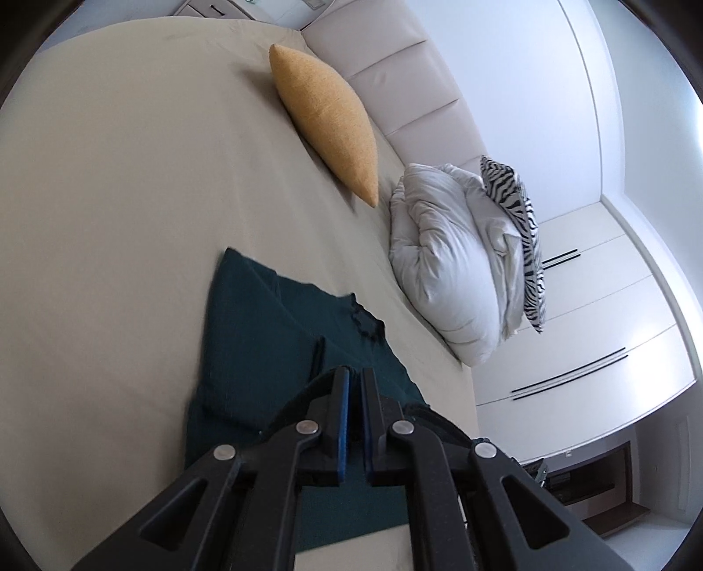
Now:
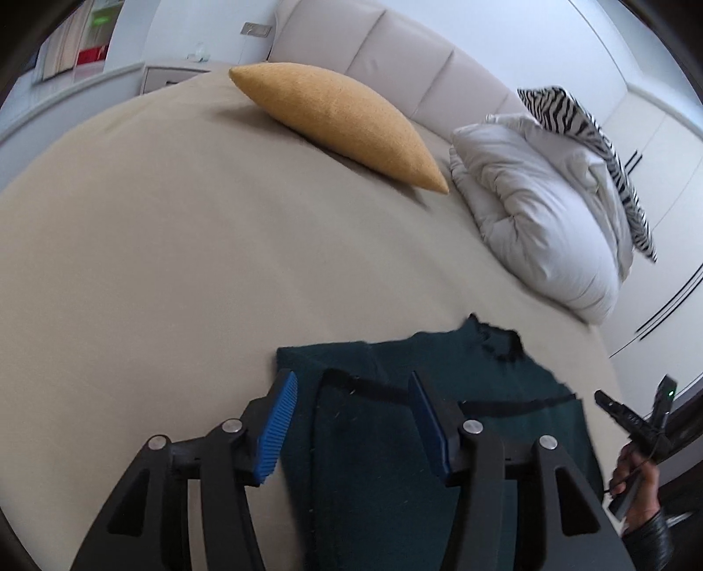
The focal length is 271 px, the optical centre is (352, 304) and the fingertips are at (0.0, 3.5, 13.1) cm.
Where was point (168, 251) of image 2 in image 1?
[182, 159]
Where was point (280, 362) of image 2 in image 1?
[225, 255]
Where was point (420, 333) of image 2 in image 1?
[311, 284]
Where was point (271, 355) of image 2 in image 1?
[221, 249]
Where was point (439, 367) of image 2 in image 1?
[316, 311]
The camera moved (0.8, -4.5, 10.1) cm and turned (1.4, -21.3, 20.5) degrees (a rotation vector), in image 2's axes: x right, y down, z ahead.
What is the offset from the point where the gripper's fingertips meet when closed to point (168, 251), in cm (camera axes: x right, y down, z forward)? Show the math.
Match in image 1: (182, 159)
Lens distortion: too large to triangulate
Depth by eye: about 15.8 cm
Right of the camera: about -13.0 cm
Down from the camera: about -3.8 cm
From the fingertips = (right, down, depth) - fingertips = (-13.0, -3.8, 15.8) - (0.0, 3.5, 13.1) = (-13.0, -7.3, 2.7) cm
Between the fingers? no
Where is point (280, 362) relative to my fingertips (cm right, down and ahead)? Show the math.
Match in image 1: (225, 255)
Lens distortion: small
With the camera's turn undone = (225, 255) rotated by (-1.4, 21.3, -20.5) degrees = (325, 292)
Disparity in y = 292 - 362 = -70 px
Pixels from centre = 292 - 304 = -12 px
Depth = (focal length * move down - pixels from centre * move ahead) / disparity = (271 * (-4.5) - (-12) * 10.1) / (-70) = (-1219.5 - (-121.2)) / (-70) = -1098.3 / (-70) = 15.7 cm
Right of the camera: about -4.3 cm
Down from the camera: about 3.5 cm
From the fingertips = (right, down, depth) - fingertips = (-4.3, 3.5, 15.7) - (0.0, 3.5, 13.1) = (-4.3, 0.0, 2.6) cm
Between the fingers? no
